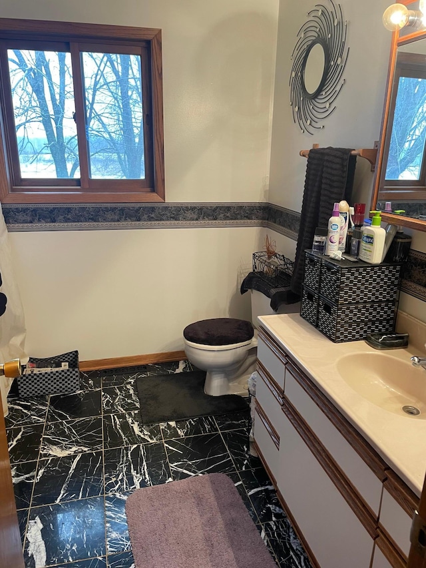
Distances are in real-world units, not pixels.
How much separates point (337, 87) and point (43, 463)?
2245 mm

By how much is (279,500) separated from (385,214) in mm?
1221

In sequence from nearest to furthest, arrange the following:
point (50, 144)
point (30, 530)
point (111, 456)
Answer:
1. point (30, 530)
2. point (111, 456)
3. point (50, 144)

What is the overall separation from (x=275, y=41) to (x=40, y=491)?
277cm

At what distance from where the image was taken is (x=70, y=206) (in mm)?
2582

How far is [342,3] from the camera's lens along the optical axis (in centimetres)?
184

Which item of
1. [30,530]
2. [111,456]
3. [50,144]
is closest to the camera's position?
[30,530]

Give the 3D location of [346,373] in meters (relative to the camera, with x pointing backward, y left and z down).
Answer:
(-1.45, -0.46, 0.31)

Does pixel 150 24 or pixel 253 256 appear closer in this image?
pixel 150 24

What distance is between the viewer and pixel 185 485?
191cm

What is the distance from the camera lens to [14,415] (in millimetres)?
2398

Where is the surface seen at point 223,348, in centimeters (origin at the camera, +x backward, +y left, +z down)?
(-239, -6, 37)

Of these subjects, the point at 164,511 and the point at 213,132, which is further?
the point at 213,132

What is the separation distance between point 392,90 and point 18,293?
2263 millimetres

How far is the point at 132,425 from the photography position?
7.60ft

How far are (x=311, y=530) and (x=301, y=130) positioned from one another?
1908 mm

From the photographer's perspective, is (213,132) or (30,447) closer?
(30,447)

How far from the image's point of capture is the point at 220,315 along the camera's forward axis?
3037 mm

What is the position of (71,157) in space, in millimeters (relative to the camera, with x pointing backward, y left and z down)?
(-2613, 876, -783)

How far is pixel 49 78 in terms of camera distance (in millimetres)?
2475

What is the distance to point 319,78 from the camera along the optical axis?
2076mm

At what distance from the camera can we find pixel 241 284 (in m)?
2.80

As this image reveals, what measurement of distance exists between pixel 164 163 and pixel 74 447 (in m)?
1.71
